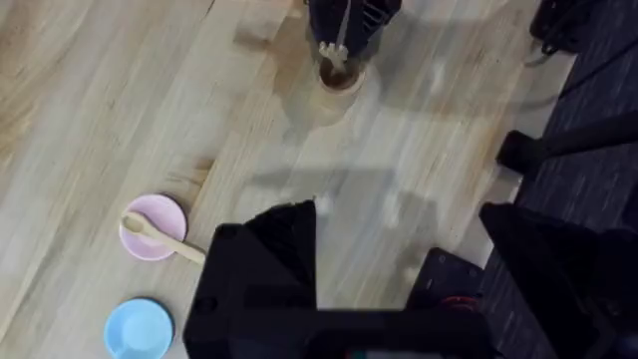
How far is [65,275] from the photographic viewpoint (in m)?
0.44

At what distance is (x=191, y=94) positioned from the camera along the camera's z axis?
45.5 cm

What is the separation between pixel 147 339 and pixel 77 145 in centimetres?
25.2

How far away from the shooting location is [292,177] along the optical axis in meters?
0.45

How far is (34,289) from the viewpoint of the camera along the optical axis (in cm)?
43.9

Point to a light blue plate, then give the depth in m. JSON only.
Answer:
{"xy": [138, 327], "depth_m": 0.433}

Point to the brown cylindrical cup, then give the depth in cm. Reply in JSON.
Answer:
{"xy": [336, 82], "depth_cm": 42.8}

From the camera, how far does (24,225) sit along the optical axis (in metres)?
0.44

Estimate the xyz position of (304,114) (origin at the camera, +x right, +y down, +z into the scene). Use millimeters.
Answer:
(-15, -86, 455)

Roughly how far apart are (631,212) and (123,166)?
1490 millimetres

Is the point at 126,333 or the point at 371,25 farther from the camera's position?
the point at 126,333

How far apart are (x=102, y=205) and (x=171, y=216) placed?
0.297 ft

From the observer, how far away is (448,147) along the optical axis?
0.46 metres

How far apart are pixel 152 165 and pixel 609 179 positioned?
1.42m

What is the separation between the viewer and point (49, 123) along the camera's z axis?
1.479 ft

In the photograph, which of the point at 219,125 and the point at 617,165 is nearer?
the point at 219,125

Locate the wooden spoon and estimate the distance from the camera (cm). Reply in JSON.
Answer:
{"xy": [160, 236], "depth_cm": 43.0}

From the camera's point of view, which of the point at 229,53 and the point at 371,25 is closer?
the point at 371,25

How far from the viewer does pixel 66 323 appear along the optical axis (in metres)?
0.44

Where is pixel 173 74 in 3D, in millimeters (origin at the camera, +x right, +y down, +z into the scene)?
(-178, -137, 456)
